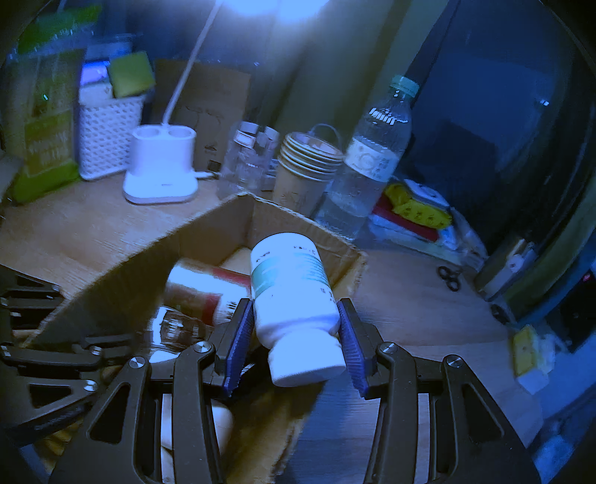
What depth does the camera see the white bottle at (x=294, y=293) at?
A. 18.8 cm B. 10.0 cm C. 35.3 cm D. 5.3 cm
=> B
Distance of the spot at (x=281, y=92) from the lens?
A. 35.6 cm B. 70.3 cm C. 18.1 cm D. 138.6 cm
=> A
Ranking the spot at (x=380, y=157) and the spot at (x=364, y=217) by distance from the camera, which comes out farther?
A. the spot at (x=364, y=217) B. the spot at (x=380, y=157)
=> A
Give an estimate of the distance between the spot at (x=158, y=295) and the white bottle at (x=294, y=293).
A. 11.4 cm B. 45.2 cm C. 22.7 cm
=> A
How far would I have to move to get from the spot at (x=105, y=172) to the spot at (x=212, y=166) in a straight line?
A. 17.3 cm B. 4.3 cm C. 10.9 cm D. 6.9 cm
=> A
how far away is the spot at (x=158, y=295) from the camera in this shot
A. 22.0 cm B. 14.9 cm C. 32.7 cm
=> B
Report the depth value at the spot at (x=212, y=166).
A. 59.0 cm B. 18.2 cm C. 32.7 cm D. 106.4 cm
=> C
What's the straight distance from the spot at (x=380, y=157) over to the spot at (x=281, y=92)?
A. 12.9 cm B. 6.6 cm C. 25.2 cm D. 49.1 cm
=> C
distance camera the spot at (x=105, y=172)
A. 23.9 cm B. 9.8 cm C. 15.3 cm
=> A
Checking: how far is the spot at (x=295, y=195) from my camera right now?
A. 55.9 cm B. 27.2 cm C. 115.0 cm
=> B
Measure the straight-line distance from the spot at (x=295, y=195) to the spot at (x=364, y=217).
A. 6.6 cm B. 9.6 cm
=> B
